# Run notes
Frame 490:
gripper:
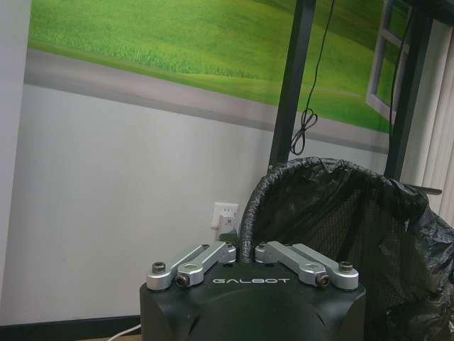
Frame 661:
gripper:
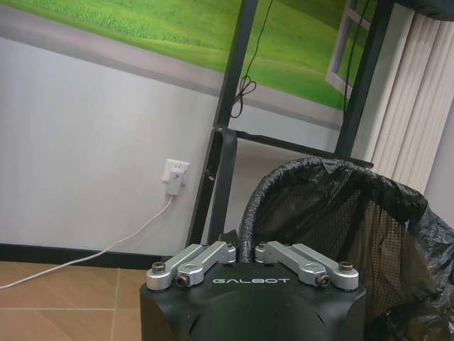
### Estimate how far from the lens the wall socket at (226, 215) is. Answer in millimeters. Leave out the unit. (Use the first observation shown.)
903

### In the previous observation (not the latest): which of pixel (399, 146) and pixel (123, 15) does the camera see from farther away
pixel (399, 146)

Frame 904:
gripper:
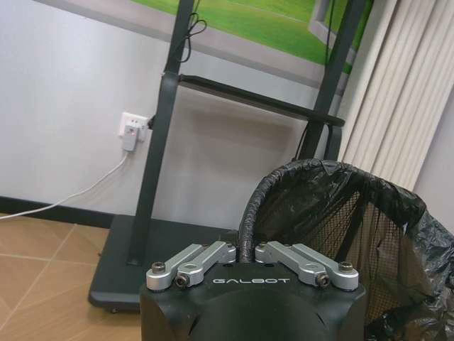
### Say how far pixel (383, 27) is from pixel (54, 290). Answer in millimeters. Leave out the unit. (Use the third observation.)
1225

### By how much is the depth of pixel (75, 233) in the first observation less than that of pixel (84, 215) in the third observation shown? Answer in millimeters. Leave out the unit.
247

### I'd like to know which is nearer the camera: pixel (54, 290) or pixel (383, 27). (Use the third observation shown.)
pixel (54, 290)

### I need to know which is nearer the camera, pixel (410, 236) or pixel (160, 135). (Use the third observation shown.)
pixel (410, 236)

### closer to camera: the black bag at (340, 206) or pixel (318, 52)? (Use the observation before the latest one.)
black bag at (340, 206)

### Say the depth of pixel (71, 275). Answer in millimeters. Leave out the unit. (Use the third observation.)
756

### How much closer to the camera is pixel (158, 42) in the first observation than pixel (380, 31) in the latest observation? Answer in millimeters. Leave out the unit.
128

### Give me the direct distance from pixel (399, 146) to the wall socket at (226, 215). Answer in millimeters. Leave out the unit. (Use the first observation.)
686

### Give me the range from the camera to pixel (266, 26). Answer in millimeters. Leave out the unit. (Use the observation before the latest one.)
1013

